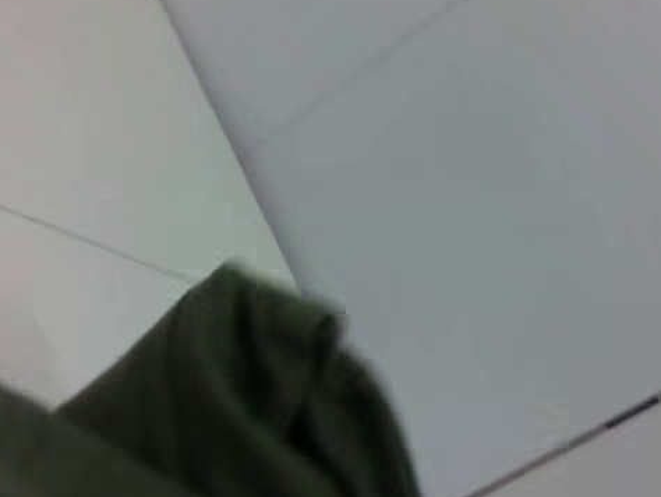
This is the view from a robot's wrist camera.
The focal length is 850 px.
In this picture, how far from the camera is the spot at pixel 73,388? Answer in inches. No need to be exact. 14in
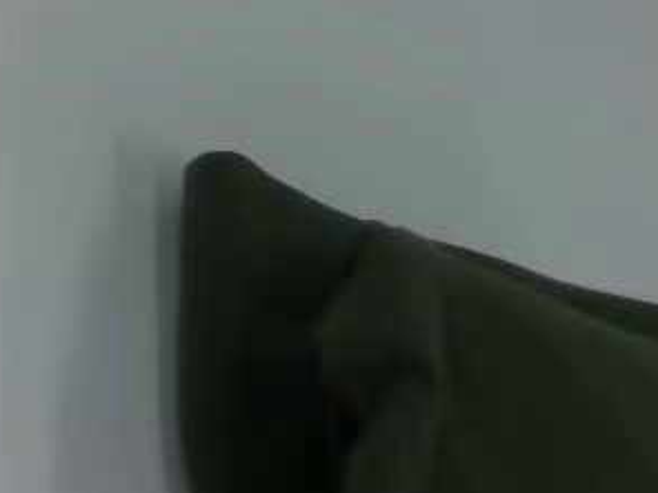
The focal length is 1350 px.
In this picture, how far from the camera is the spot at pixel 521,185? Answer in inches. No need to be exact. 12in
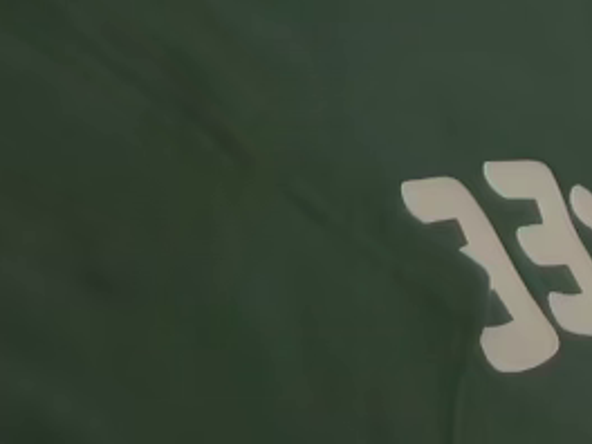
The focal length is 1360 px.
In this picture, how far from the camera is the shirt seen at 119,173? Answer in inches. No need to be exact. 10in
